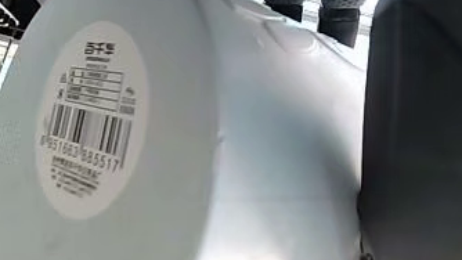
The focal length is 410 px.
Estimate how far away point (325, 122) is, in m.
0.068
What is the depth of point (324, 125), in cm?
6.7
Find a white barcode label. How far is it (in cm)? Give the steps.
Location: (93, 109)
Endpoints: (82, 218), (102, 23)
Size in pixels = √((102 - 82)² + (218 - 23)²) = 196 px
True size ≈ 3.2 cm
Distance = focal length × true size / size in pixels = 410 × 3.2 / 196 = 6.7 cm
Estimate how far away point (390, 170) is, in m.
0.057
